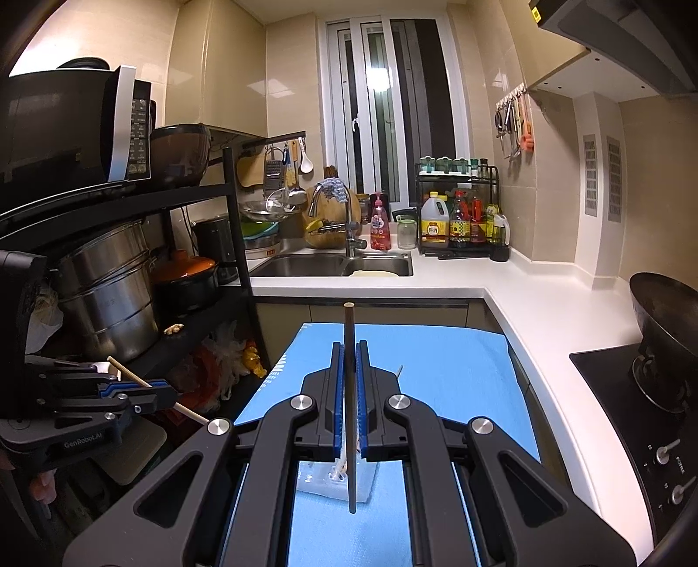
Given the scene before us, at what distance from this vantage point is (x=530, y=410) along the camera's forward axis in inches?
15.79

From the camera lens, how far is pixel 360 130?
129.5 centimetres

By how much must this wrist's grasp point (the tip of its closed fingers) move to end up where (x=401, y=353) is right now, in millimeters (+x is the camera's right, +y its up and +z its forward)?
(117, -115, 452)

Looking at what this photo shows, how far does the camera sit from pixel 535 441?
308 mm

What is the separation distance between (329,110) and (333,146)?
0.216m

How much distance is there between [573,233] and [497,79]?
2.537 ft

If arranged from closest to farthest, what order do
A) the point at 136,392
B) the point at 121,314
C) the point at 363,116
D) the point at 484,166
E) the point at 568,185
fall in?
the point at 136,392 → the point at 121,314 → the point at 568,185 → the point at 484,166 → the point at 363,116

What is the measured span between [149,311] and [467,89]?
1.638 metres

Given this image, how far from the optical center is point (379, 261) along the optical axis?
122.5 centimetres

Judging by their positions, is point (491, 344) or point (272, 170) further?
point (272, 170)

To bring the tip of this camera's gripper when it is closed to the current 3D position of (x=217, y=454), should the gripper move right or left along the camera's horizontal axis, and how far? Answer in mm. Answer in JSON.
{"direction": "left", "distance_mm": 36}

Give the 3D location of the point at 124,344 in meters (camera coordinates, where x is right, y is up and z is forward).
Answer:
(-0.546, -0.142, 0.470)

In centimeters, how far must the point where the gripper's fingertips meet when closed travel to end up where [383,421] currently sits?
5.5

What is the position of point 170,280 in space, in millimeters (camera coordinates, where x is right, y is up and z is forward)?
(-514, 16, 651)

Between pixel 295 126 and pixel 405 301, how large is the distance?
3.595ft

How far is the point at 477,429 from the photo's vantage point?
0.064 metres

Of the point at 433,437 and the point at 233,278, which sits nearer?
the point at 433,437

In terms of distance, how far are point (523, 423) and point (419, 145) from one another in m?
1.342

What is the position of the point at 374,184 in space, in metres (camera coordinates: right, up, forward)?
(0.139, 0.555, 1.383)

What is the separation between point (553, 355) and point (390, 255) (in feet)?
2.936

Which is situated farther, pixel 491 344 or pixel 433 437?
pixel 491 344

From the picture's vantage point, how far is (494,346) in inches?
22.18

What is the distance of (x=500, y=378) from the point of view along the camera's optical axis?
0.468 metres

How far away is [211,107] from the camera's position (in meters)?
0.788

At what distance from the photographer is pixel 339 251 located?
1.347 meters

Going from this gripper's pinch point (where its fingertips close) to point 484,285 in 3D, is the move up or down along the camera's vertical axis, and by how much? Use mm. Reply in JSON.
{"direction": "up", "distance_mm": 37}

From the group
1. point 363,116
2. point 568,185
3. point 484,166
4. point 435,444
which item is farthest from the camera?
point 363,116
